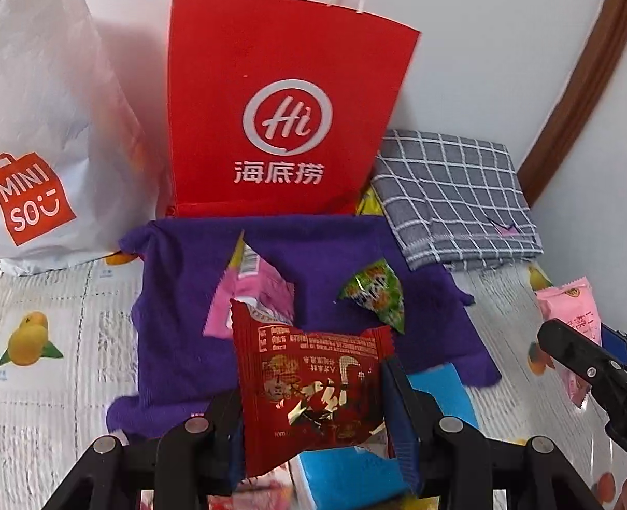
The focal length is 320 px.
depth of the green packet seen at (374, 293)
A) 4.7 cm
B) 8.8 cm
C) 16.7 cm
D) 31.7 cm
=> D
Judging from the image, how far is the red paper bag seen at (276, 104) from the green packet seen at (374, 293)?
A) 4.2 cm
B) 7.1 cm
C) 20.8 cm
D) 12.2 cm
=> C
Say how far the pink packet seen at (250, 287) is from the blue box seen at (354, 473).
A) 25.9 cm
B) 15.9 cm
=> B
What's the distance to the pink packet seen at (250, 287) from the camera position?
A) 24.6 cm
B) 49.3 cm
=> A
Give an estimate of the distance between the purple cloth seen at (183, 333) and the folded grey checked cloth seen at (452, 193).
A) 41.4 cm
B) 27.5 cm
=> A
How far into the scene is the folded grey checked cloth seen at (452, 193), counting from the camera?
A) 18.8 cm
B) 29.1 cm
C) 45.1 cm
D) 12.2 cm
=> C
